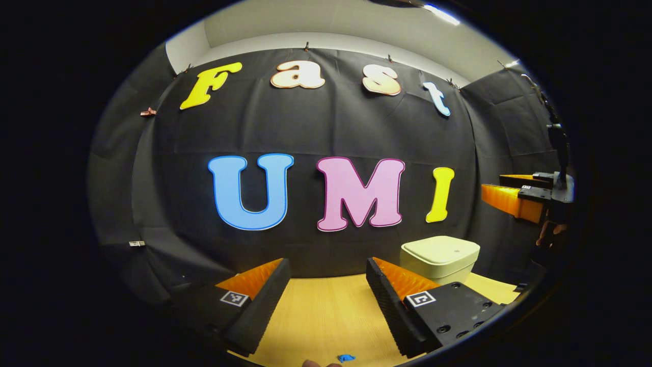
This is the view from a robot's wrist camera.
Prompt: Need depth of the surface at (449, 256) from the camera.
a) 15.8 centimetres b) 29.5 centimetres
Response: b) 29.5 centimetres

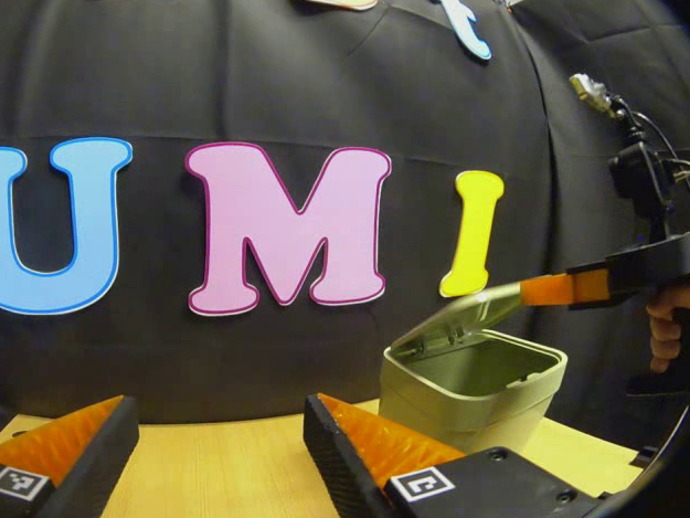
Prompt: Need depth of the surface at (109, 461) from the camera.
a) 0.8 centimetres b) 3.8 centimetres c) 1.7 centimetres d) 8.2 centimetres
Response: d) 8.2 centimetres

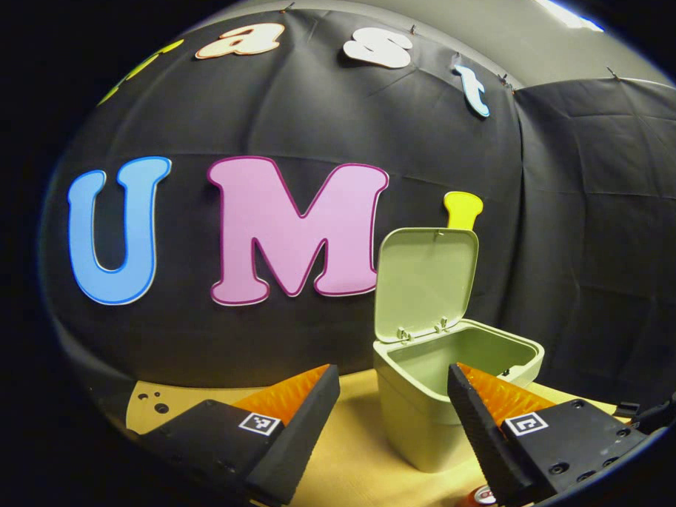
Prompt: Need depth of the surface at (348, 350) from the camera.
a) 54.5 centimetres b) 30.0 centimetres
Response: a) 54.5 centimetres

